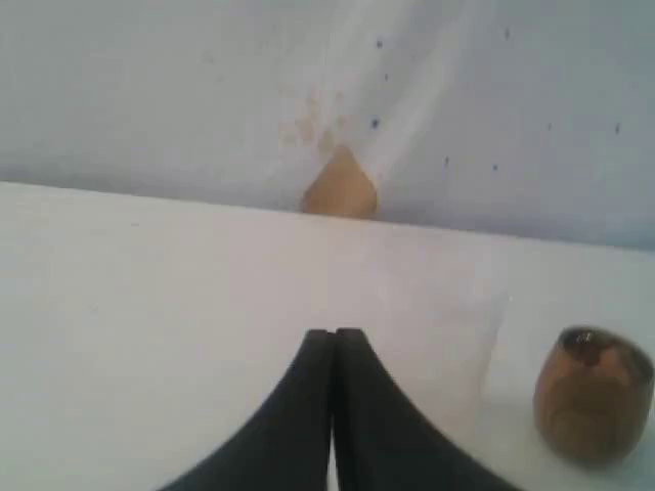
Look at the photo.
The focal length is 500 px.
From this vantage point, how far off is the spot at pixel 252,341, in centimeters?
about 46.5 centimeters

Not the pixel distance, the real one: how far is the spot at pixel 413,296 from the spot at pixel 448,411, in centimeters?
about 17.9 centimeters

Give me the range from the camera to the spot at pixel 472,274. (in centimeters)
about 64.1 centimeters

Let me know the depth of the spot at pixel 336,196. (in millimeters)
about 807 millimeters

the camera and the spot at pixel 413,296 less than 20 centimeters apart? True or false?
false

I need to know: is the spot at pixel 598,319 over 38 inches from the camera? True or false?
false

